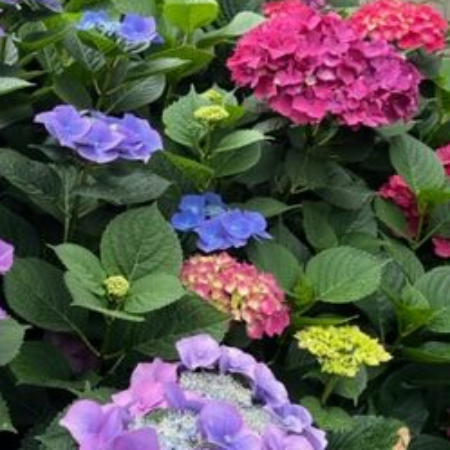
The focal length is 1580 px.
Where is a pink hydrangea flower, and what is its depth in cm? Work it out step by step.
Pixel: (324, 71)
Edges: (235, 47), (418, 96)
Apparent span = √((418 − 235)² + (96 − 47)²) = 189 px
Real span ≈ 20.1 cm
Depth = focal length × real span ÷ apparent span = 1580 × 20.1 ÷ 189 = 168.0 cm
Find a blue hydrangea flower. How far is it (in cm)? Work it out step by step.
Pixel: (100, 134)
Edges: (35, 120), (161, 147)
Apparent span = √((161 − 35)² + (147 − 120)²) = 129 px
Real span ≈ 11.9 cm
Depth = focal length × real span ÷ apparent span = 1580 × 11.9 ÷ 129 = 145.8 cm
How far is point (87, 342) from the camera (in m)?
1.442
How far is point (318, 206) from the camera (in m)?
1.709
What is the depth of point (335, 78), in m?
1.676
